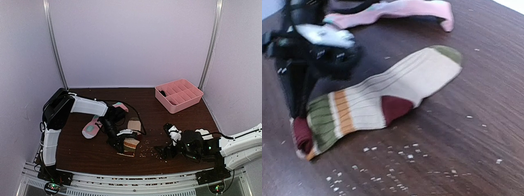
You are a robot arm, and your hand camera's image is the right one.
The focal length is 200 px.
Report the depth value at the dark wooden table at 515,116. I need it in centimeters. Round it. ~23cm.
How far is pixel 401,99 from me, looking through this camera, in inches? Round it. ~9in.
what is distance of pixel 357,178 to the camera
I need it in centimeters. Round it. ~19cm.
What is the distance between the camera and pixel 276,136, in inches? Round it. ~9in.
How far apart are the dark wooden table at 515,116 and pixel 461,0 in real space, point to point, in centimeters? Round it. ~38cm.
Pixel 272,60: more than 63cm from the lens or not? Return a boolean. False
